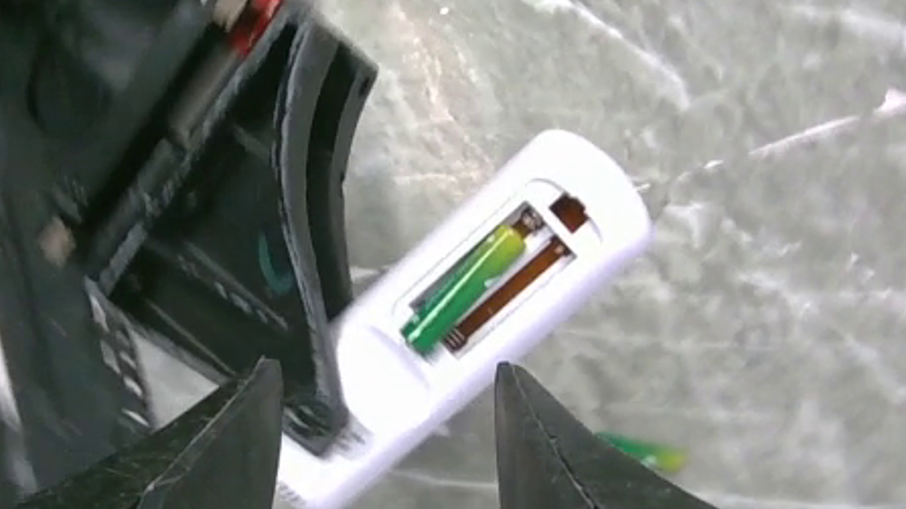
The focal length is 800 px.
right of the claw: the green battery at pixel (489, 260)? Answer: Yes.
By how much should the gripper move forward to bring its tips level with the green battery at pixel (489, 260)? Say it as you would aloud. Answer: Seven centimetres.
